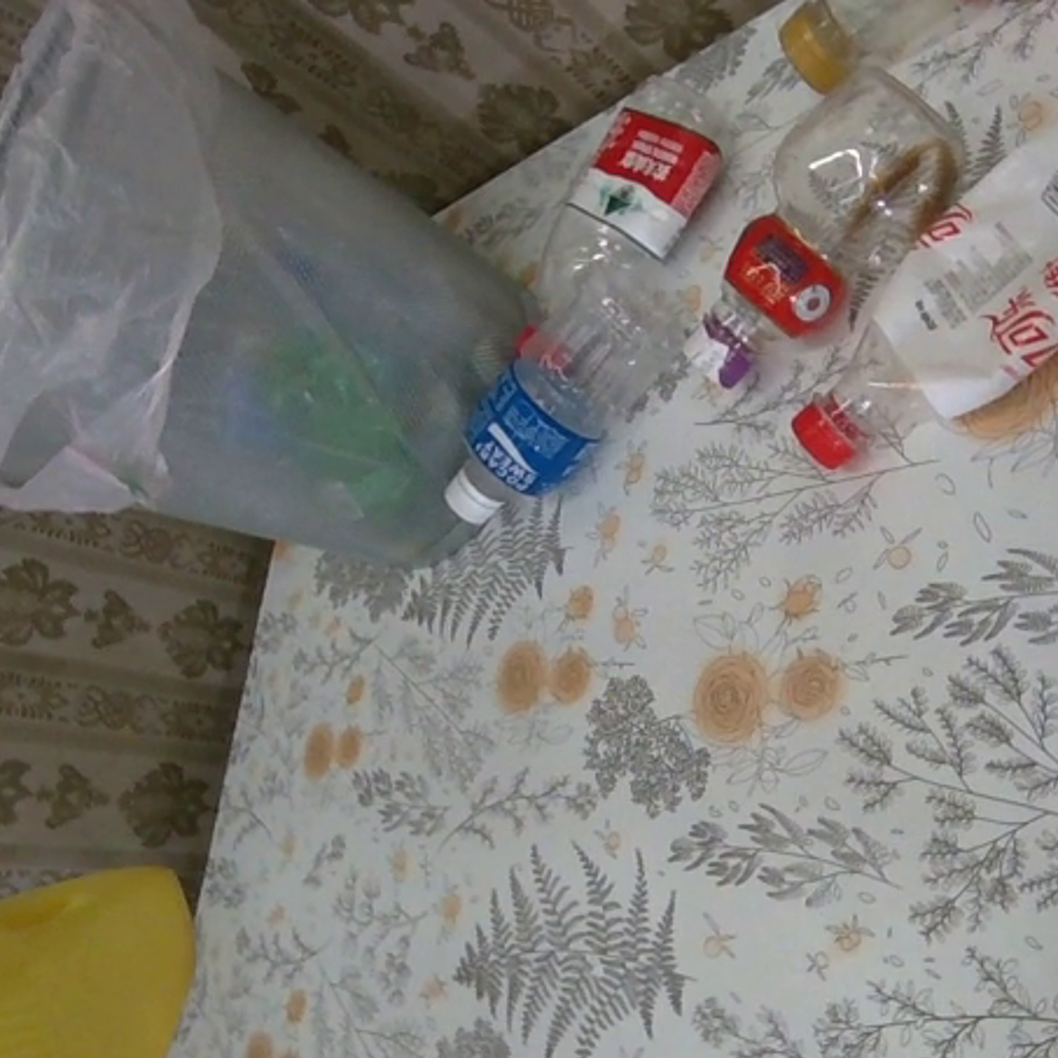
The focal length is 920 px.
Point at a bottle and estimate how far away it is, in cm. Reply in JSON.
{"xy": [867, 169], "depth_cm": 37.3}
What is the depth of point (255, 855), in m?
0.66
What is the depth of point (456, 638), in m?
0.56
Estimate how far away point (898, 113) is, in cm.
36.3
